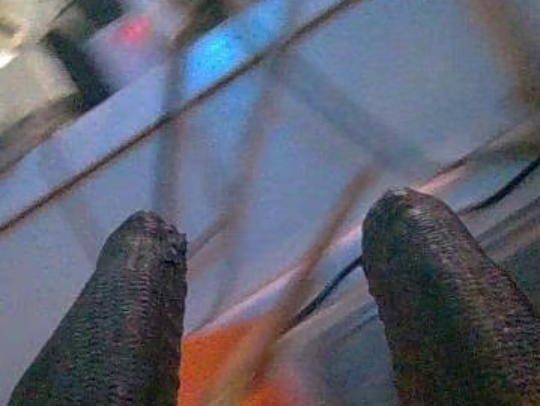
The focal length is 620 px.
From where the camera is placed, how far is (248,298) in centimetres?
49.8

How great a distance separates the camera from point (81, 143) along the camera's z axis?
0.454 metres

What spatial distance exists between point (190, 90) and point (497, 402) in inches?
16.47

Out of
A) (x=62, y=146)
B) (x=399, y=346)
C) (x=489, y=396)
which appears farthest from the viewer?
(x=62, y=146)

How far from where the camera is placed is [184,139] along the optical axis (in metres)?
0.469

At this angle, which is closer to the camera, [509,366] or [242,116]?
[509,366]

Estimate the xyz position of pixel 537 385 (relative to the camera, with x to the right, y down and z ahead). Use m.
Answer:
(0.027, 0.018, 0.062)

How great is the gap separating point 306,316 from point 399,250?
0.399 meters

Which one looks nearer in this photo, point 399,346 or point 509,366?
point 509,366

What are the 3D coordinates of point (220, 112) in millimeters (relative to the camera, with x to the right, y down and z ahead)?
(-39, -71, 473)

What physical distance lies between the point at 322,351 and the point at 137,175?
7.62 inches

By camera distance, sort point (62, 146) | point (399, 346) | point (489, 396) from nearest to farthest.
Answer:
point (489, 396) < point (399, 346) < point (62, 146)

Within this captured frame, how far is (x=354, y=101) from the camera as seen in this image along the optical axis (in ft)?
1.559

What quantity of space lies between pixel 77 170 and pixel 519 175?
13.41 inches

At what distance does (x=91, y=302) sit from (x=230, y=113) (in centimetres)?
40.8

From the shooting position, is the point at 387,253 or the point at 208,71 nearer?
the point at 387,253

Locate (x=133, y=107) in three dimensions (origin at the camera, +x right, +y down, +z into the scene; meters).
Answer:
(-0.104, -0.072, 0.454)

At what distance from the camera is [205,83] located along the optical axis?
0.460 m

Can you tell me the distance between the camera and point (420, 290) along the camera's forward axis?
0.081 metres

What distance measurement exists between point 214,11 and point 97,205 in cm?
17.5

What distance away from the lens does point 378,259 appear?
0.320 ft

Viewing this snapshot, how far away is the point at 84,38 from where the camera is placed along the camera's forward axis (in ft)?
1.685

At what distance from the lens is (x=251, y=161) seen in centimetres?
47.9
